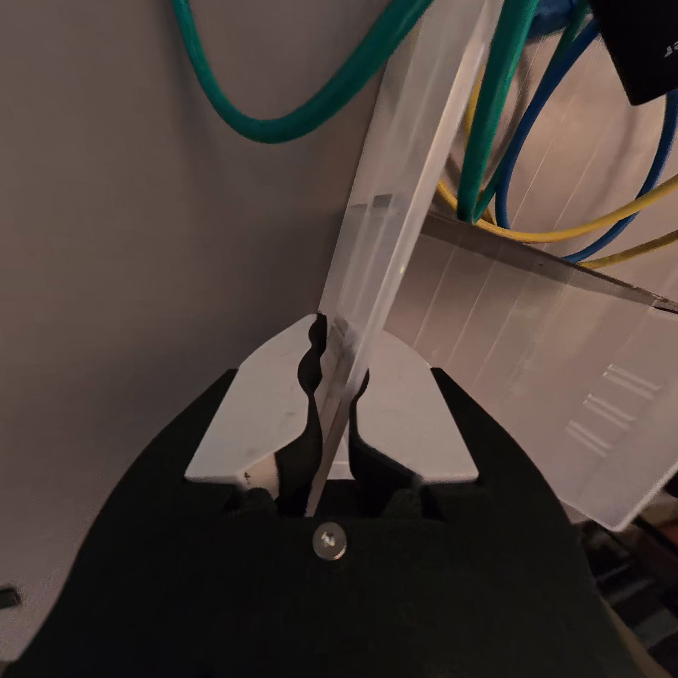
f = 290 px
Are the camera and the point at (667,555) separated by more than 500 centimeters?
no
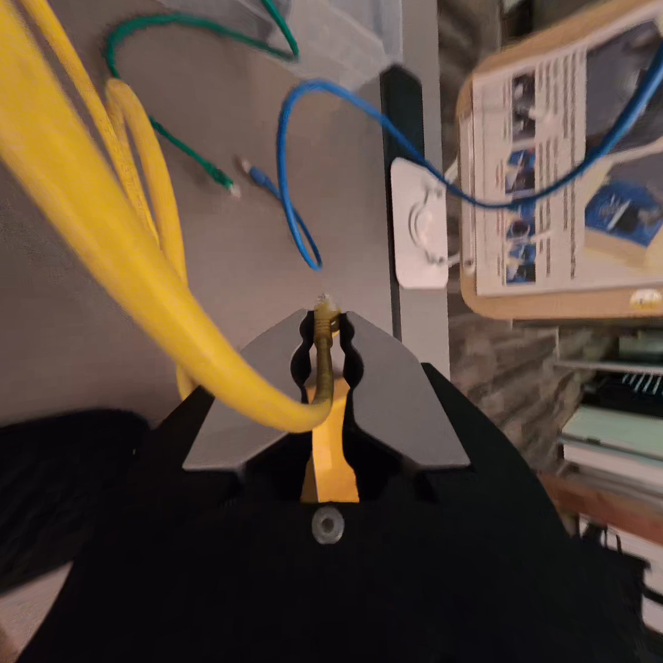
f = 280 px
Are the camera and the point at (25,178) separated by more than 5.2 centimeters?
no
